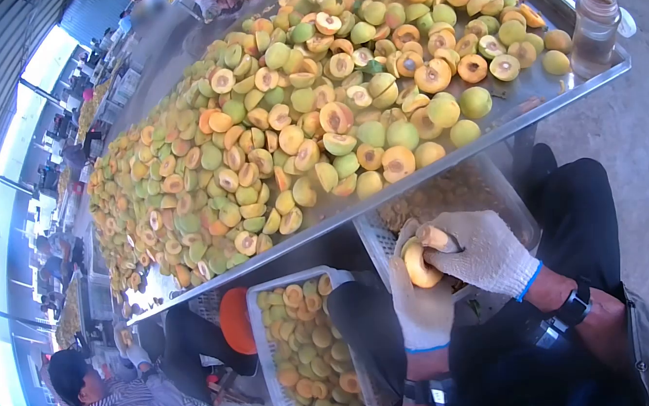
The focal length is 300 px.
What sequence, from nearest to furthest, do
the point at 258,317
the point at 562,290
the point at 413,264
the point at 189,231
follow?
the point at 562,290 → the point at 413,264 → the point at 189,231 → the point at 258,317

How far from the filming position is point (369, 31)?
0.64 m

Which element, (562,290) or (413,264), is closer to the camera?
(562,290)

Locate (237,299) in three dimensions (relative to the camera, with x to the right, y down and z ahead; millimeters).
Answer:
(-345, 363, 1076)

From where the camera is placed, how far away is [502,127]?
437 millimetres

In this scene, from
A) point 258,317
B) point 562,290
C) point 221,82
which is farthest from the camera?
point 258,317

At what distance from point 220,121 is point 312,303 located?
54.1 centimetres

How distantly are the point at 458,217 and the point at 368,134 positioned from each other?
12.49 inches

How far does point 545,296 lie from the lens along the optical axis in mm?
257

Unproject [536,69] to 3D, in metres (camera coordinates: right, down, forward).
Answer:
(0.429, -0.282, 0.464)

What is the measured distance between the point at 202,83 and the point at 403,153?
58.2 cm

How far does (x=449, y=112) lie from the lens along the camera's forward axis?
0.49 meters

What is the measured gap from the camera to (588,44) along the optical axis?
0.32 m

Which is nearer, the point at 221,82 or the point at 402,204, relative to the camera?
the point at 221,82

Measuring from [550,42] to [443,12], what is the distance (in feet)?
0.88

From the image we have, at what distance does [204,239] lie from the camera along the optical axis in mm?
824

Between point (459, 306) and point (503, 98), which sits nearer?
point (503, 98)

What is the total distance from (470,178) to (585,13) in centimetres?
60.9

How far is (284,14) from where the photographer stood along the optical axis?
70.8cm

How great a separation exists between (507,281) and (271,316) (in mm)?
797

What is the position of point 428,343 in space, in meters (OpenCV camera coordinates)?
(0.130, 0.193, 0.356)

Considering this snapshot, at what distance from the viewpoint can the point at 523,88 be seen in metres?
0.47

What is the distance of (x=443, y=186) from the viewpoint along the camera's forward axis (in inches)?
33.90
